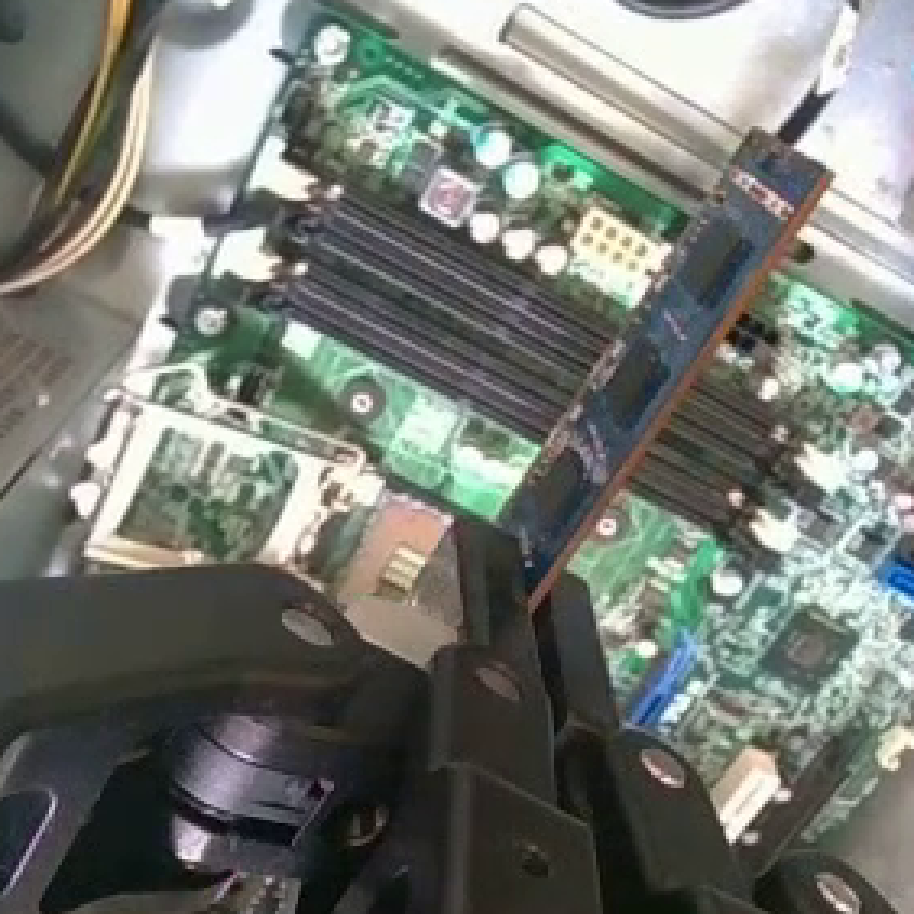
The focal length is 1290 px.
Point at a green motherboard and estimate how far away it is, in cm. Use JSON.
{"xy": [886, 516], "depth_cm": 35.3}
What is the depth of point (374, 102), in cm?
30.1
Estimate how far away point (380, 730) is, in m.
0.12
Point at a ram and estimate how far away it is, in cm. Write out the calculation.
Location: (675, 354)
Edge pixels: (523, 544), (796, 157)
Apparent size = sqrt((796 - 523)^2 + (544 - 157)^2) = 474 px
Real size: about 5.3 cm
Distance = focal length * real size / apparent size = 1290 * 5.3 / 474 = 14.4 cm
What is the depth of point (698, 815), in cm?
12.0
